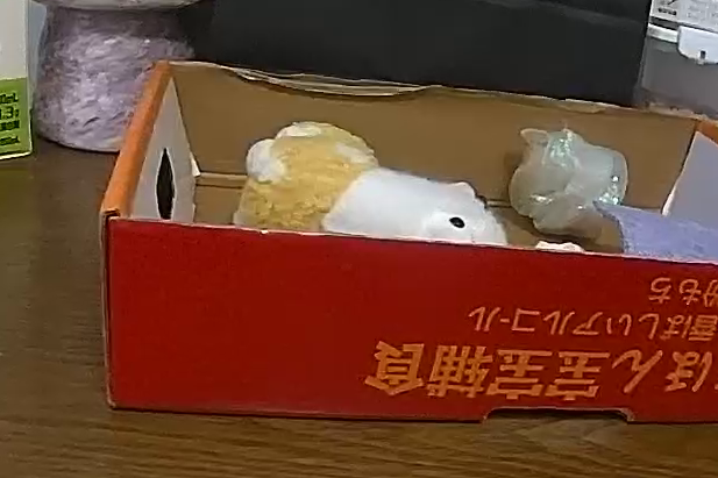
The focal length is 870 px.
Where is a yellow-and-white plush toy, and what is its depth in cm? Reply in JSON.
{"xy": [313, 175], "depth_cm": 37.5}
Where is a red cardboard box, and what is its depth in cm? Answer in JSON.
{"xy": [222, 316], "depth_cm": 27.7}
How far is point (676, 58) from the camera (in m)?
0.500
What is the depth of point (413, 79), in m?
0.505
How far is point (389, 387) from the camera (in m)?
0.297
